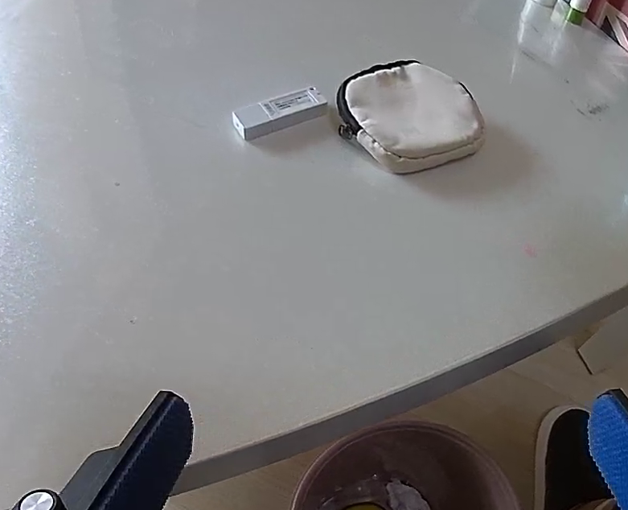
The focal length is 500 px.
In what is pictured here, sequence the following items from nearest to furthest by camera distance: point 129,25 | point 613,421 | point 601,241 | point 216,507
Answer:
point 613,421 → point 601,241 → point 129,25 → point 216,507

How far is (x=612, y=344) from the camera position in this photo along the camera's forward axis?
61.9 centimetres

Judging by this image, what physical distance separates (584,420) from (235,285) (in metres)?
0.61

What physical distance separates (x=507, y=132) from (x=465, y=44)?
0.11 m

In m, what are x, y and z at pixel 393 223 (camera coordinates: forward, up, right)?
(0.254, 0.017, 0.041)

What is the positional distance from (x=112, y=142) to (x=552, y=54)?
1.189 feet

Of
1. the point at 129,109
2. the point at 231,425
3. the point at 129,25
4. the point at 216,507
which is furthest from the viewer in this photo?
the point at 216,507

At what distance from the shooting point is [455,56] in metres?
0.35

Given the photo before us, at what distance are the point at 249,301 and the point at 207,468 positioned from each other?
0.08 meters

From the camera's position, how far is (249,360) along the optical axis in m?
0.21

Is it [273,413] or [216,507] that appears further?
[216,507]

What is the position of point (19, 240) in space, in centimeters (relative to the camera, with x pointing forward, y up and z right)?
(23.7, 0.8, -16.3)

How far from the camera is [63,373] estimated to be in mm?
198

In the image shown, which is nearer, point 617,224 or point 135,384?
point 135,384

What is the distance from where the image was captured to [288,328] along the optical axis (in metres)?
0.22

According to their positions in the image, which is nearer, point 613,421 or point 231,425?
point 613,421

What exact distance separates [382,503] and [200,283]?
0.46 metres

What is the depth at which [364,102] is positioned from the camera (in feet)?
0.91

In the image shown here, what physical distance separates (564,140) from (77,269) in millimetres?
313

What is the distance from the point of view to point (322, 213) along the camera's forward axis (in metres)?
0.26

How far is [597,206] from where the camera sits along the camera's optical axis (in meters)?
0.27

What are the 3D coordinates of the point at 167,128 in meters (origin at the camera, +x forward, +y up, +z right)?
(0.289, 0.077, -0.092)

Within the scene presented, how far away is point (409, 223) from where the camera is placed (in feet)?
0.83
